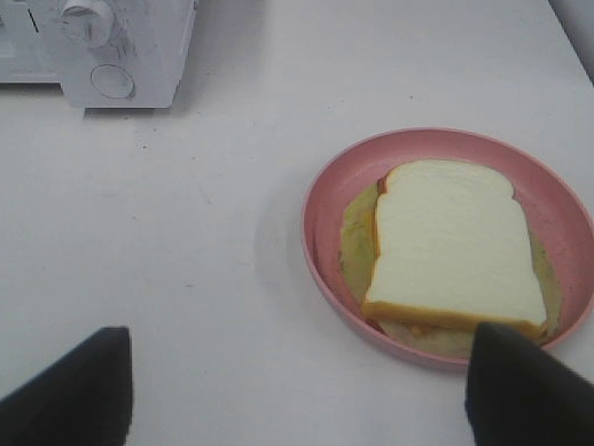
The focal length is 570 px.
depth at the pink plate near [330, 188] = 17.7 inches
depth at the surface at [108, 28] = 17.2 inches
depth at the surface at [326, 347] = 15.0 inches
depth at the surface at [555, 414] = 3.4 inches
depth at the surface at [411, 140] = 18.6 inches
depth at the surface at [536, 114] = 21.1 inches
